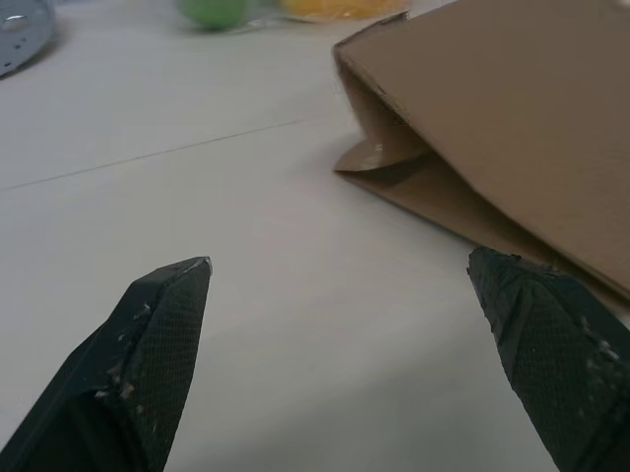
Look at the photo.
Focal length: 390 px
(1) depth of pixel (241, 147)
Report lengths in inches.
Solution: Looks like 10.1 inches.
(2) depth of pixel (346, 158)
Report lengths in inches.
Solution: Looks like 9.1 inches.
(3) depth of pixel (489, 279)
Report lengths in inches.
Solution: Looks like 3.6 inches.
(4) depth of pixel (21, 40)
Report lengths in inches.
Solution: Looks like 14.8 inches.
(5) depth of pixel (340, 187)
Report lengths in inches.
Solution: Looks like 8.7 inches.
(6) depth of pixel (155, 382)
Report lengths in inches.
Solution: Looks like 2.6 inches.
